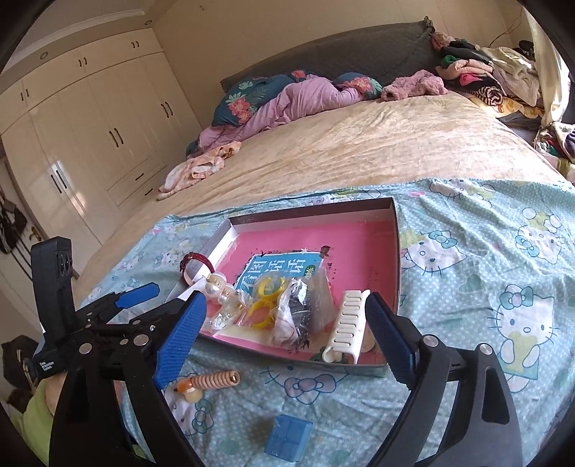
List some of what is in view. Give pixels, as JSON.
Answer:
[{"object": "green sleeve", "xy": [36, 412]}]

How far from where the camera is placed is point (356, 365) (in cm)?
13.7

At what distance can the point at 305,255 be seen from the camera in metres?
0.305

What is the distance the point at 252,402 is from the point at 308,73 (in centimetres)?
197.7

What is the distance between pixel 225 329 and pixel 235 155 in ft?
3.333

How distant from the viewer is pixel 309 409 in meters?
0.150

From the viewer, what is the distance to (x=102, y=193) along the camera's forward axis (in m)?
1.584

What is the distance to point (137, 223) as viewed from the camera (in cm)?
90.4

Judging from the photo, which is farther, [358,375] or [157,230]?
[157,230]

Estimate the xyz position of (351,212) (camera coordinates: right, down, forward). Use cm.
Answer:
(9.7, -3.6, 31.5)

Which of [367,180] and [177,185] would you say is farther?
[177,185]

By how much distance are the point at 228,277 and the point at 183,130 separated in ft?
9.103

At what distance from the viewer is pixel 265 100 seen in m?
1.252

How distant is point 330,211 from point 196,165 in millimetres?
959

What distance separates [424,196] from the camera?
303mm

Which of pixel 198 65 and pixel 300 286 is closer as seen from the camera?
pixel 300 286

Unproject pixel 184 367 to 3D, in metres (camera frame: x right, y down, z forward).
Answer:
(-0.130, 0.169, 0.226)

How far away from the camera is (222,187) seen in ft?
2.329
